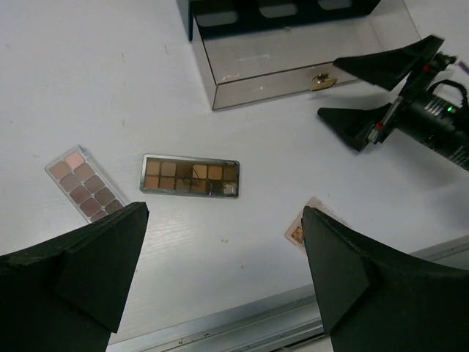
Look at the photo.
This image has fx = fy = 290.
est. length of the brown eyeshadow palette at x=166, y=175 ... 12.9 cm
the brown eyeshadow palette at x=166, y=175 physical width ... 5.1 cm
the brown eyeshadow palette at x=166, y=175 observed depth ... 38.0 cm
